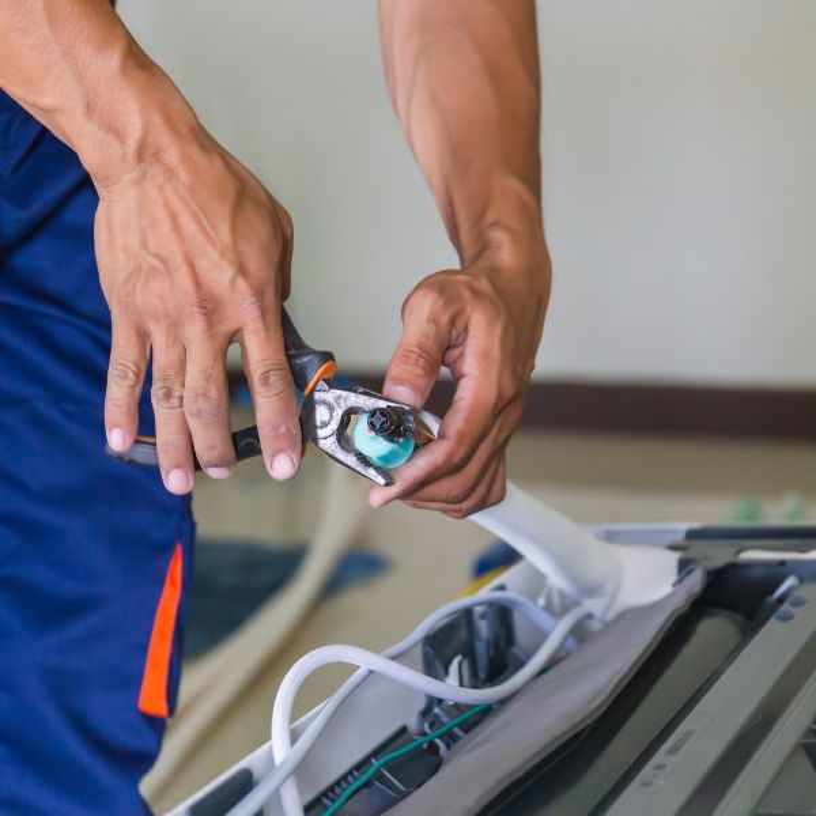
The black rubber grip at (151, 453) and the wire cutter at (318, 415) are 0.093 metres apart.
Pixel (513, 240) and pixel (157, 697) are 0.361 metres apart.
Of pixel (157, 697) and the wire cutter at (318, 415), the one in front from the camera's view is the wire cutter at (318, 415).
